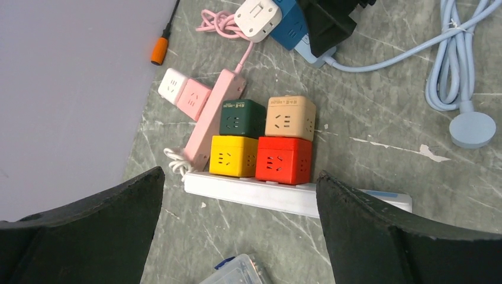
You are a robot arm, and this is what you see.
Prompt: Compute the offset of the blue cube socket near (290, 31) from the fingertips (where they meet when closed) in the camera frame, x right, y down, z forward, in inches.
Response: [2.5, -7.2, 8.8]

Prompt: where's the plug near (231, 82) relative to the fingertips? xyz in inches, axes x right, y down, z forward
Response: [-1.0, -4.7, 10.8]

